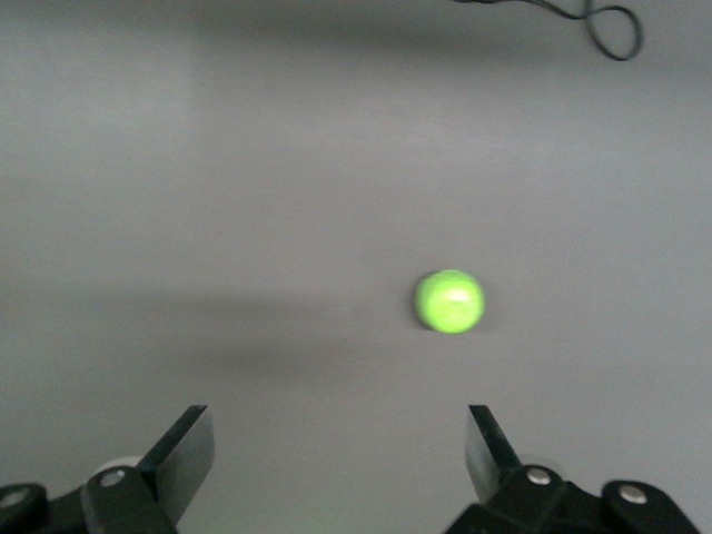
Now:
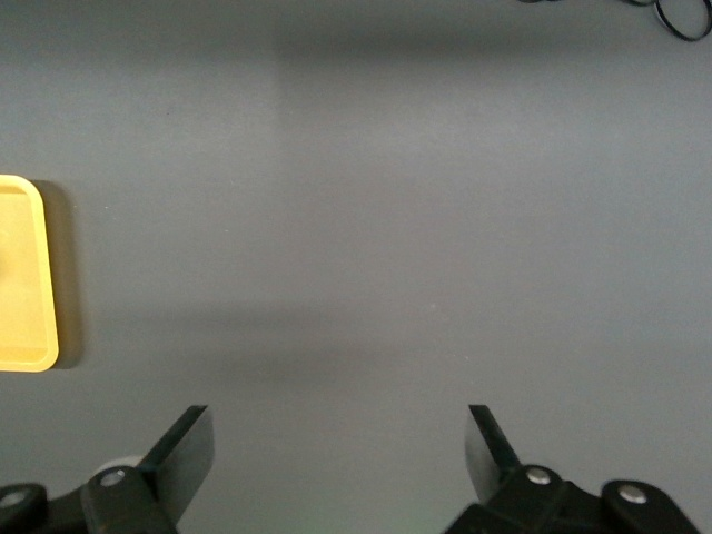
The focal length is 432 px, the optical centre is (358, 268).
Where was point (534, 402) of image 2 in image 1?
[441, 414]
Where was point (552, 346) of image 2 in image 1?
[463, 358]
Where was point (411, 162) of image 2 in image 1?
[328, 156]
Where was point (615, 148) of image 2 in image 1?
[539, 161]
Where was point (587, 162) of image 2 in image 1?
[510, 173]
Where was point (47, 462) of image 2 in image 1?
out of view
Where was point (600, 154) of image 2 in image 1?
[523, 165]
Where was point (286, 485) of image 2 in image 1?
hidden
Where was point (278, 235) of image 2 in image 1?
[185, 220]
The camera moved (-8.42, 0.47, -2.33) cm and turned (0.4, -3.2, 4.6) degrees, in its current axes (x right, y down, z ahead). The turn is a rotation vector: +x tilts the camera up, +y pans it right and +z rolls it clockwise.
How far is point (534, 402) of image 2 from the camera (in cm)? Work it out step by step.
Match in image 1: (441, 414)
Lens distortion: small
With the camera's turn undone = (441, 414) rotated by (-0.4, 3.2, -4.6) degrees = (478, 411)
Disparity in x = 478 - 534 = -56 px
Pixels from centre = 478 - 358 = 120 px
Depth = (focal length * move right - pixels from centre * move ahead) / disparity = (432 * (-8.42) - 120 * (-2.33)) / (-56) = (-3637.44 - (-279.6)) / (-56) = -3357.84 / (-56) = 60.0 cm
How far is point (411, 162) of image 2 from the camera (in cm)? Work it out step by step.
Match in image 1: (328, 156)
Lens distortion: small
With the camera's turn undone = (328, 156) rotated by (-0.4, 3.2, -4.6) degrees = (343, 161)
Disparity in x = 343 - 411 = -68 px
Pixels from centre = 343 - 358 = -15 px
Depth = (focal length * move right - pixels from centre * move ahead) / disparity = (432 * (-8.42) - (-15) * (-2.33)) / (-68) = (-3637.44 - 34.95) / (-68) = -3672.39 / (-68) = 54.0 cm
